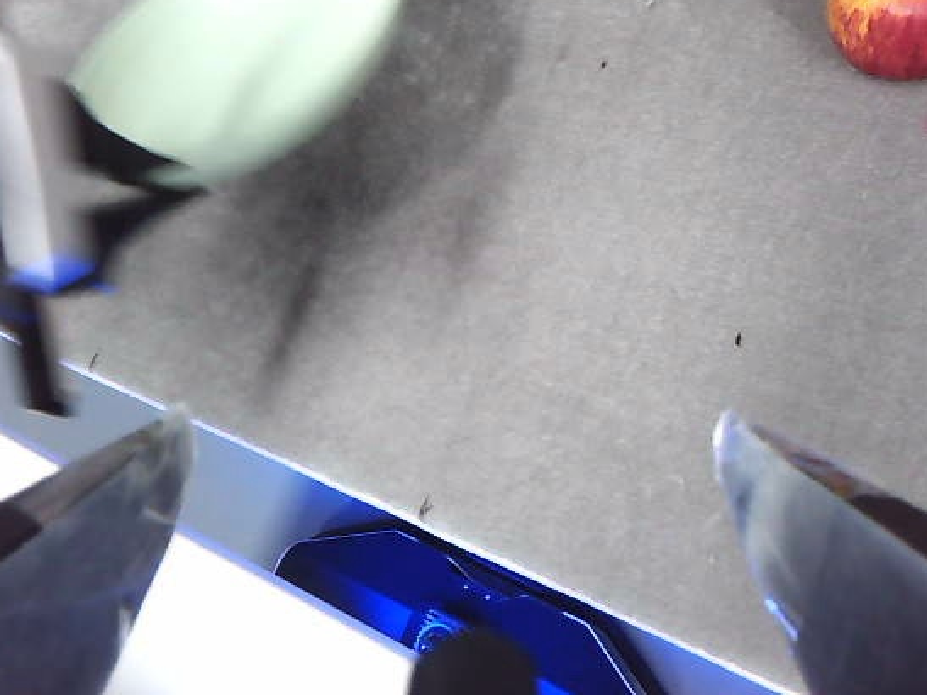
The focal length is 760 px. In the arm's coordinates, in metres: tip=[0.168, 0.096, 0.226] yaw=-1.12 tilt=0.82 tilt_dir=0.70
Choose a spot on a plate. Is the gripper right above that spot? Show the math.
Plate: pixel (253, 43)
Where the gripper would land: (589, 549)
Gap right in the image: about -0.175 m
Gap up in the image: about 0.279 m
Image right, in the arm's axes = (cos(yaw), sin(yaw)) = (cos(-1.12), sin(-1.12)) = (0.436, -0.900)
Image up, in the arm's axes = (-sin(yaw), cos(yaw)) = (0.900, 0.436)
Move = gap right * image right + gap up * image up = -0.175 * (0.436, -0.900) + 0.279 * (0.900, 0.436) = (0.175, 0.279) m
New position = tip + move = (0.168, 0.096) + (0.175, 0.279) = (0.343, 0.375) m
Distance to move = sqrt(0.175^2 + 0.279^2) = 0.329 m
Lined up (within 0.02 m)? 0.329 >= 0.02, so no
